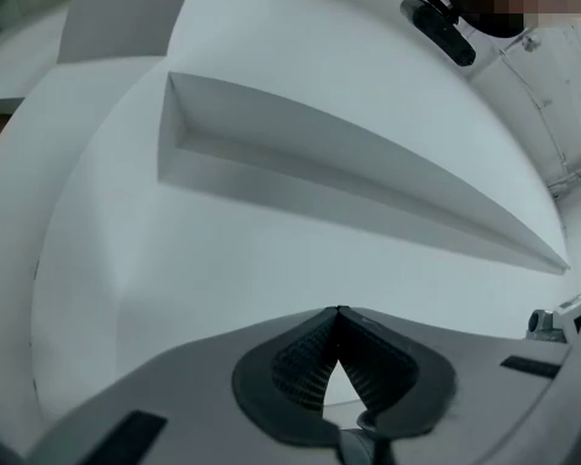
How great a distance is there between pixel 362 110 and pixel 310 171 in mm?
187

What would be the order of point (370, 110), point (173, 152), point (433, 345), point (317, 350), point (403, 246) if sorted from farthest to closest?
point (403, 246), point (173, 152), point (370, 110), point (317, 350), point (433, 345)

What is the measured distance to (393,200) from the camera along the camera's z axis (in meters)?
0.467

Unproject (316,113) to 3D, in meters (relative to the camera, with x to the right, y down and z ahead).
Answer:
(0.039, -0.218, 0.296)

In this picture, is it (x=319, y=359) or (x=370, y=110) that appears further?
(x=370, y=110)

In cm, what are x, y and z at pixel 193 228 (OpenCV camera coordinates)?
(-19.1, -0.7, 35.9)

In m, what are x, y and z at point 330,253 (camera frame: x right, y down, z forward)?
(0.088, 0.048, 0.398)

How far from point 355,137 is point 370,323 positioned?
35.5 centimetres

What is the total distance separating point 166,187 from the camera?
0.366 metres

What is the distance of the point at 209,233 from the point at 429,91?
841 mm

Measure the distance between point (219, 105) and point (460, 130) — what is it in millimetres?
746

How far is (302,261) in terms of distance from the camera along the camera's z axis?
383 mm

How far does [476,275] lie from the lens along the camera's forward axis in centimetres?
47.3

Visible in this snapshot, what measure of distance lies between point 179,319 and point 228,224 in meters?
0.202

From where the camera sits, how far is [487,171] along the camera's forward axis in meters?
0.393

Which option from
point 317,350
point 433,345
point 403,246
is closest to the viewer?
point 433,345

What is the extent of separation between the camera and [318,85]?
1.000 feet

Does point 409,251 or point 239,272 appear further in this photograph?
point 409,251

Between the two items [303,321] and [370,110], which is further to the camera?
[370,110]

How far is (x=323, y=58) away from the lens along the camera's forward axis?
34.1 centimetres

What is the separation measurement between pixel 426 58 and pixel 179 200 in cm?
130.6

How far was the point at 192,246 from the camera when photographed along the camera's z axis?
35.1 centimetres

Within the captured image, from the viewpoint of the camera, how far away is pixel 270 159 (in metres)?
0.425
